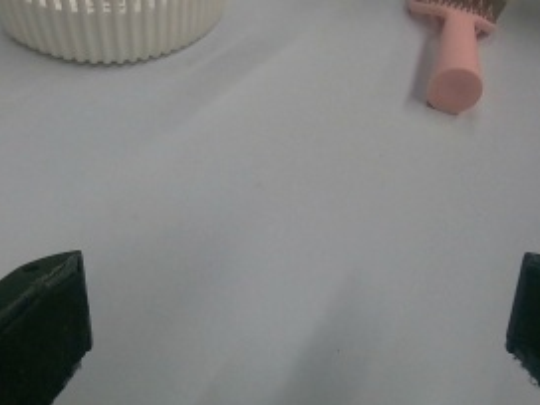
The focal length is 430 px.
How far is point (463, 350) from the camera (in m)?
0.171
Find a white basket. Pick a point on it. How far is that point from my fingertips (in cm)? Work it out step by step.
Where the fingertips would meet: pixel (297, 267), depth ≈ 11.4 cm
White basket: pixel (82, 30), depth ≈ 22.5 cm
Ahead = object depth − fingertip depth = 22.5 − 11.4 = 11.1 cm
Right of the fingertips ≈ -10.3 cm
Down from the fingertips ≈ -11.7 cm
Total distance = √(ahead² + right² + down²) = √(11.1² + (-10.3)² + (-11.7)²) = 19.1 cm
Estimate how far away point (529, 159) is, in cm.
25.4
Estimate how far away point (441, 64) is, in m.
0.271
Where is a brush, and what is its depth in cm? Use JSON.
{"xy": [453, 90], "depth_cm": 26.4}
